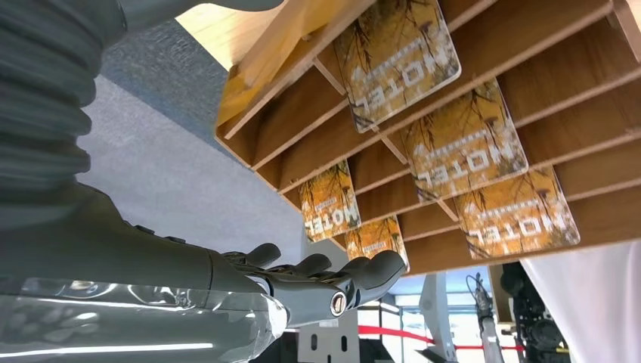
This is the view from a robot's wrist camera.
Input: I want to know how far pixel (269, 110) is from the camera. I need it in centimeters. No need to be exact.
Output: approx. 23 cm
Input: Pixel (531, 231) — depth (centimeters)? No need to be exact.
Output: approx. 16 cm
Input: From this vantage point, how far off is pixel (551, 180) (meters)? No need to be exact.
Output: approx. 0.16 m
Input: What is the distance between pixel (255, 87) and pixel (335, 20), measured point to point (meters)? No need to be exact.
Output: approx. 0.07 m
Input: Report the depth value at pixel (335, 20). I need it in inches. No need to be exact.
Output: approx. 6 in
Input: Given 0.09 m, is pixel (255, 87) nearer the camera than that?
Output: no
